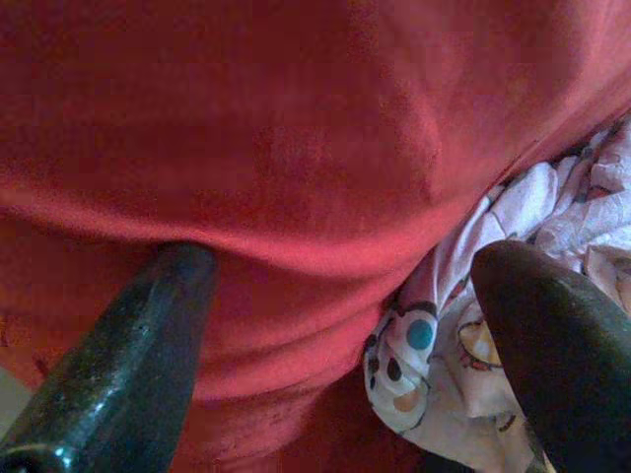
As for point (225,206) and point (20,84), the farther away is point (225,206).
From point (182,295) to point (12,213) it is 0.044 metres.
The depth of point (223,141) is 0.092 metres.
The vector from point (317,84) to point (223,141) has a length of 0.025 metres.
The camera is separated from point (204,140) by 0.091 metres.
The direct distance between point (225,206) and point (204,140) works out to 0.019 metres.
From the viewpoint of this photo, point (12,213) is 0.085 metres away.
